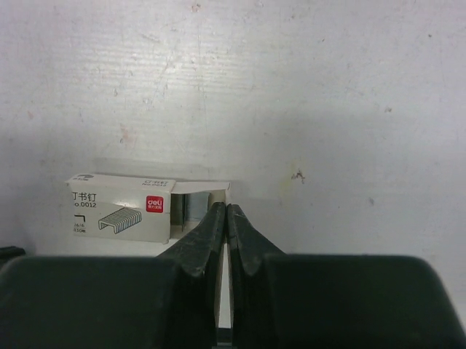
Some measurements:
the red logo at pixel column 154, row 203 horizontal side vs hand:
Left.
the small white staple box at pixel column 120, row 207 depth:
14.3 centimeters.
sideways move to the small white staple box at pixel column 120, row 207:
Left by 5.3 centimeters.
